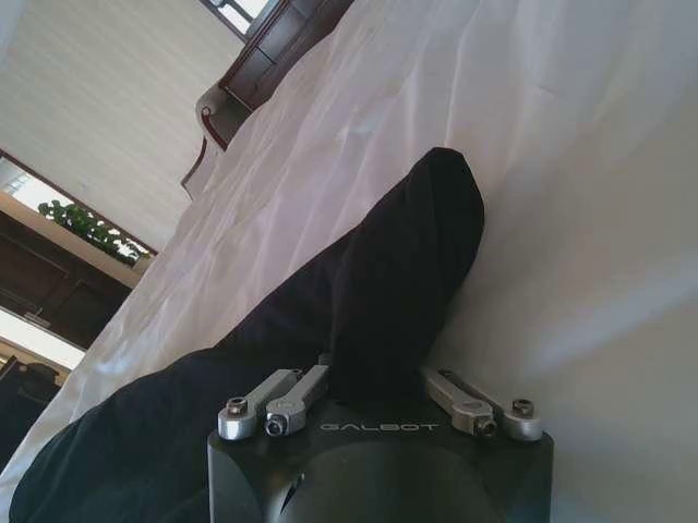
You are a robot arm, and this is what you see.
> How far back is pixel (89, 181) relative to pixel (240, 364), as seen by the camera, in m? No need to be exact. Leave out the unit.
3.8
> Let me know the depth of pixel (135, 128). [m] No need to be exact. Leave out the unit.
3.8
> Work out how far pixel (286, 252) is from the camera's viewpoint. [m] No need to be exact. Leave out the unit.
0.4
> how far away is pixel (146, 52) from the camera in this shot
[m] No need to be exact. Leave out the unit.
3.4
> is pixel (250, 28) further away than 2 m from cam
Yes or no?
yes
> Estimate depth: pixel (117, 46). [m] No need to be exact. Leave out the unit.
3.3
